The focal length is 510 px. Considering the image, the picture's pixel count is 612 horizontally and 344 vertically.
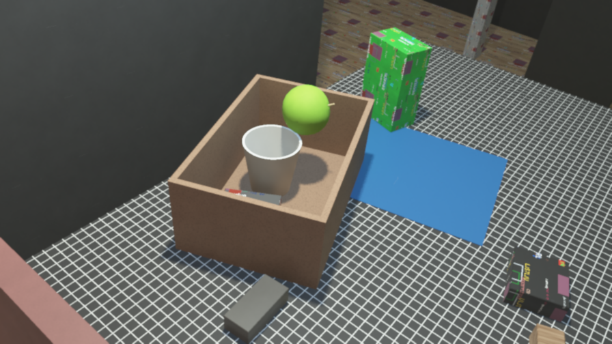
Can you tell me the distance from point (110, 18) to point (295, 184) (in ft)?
1.575

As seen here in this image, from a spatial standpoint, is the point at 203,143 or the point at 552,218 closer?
the point at 203,143

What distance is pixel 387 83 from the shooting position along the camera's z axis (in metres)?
0.924

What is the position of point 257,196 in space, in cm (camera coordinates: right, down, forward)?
(-7.1, 3.6, 74.2)

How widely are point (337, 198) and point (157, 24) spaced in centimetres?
62.3

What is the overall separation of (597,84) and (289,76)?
4.549 feet

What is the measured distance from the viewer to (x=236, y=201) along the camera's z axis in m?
0.606

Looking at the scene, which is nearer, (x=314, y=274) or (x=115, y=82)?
(x=314, y=274)

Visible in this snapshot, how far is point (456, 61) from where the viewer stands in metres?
1.226

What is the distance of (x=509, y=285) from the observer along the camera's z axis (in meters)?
0.659

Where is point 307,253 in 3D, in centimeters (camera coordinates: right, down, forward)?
(0.1, 10.0, 62.3)

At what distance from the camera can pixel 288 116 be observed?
2.445 ft

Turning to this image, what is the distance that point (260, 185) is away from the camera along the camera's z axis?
0.767 meters

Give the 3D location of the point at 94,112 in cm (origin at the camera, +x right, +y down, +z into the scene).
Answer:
(-41.9, -11.8, 101.1)

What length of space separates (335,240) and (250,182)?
16.2cm

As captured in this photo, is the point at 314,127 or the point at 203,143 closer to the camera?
the point at 203,143

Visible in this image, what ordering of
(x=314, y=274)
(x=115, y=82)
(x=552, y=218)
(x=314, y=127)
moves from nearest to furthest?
(x=314, y=274) < (x=314, y=127) < (x=552, y=218) < (x=115, y=82)

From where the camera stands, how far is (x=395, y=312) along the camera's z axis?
64.1cm

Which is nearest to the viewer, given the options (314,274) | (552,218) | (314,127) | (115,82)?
(314,274)

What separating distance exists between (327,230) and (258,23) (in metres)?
0.810

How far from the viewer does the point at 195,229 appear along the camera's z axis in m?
0.659

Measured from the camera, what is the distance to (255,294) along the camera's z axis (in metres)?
0.616

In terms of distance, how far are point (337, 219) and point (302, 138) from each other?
0.234 metres
